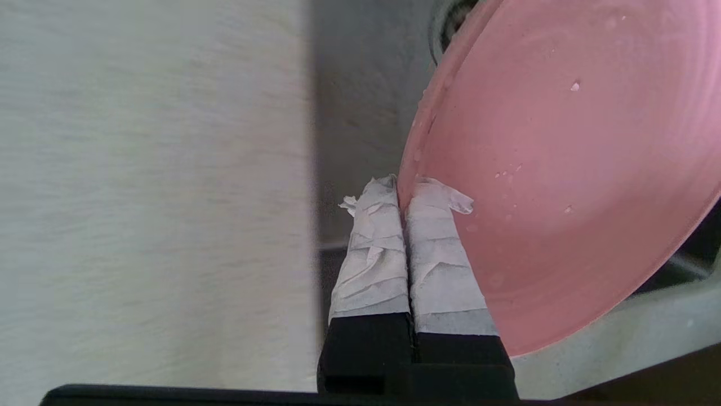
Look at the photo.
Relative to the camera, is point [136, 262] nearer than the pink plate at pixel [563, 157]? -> no
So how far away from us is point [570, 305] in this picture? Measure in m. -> 0.20
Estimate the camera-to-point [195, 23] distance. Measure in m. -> 0.18
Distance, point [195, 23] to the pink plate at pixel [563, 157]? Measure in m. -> 0.19
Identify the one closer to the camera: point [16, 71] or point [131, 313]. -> point [16, 71]
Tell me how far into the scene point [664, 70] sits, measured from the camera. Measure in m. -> 0.17
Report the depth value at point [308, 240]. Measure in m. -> 0.24
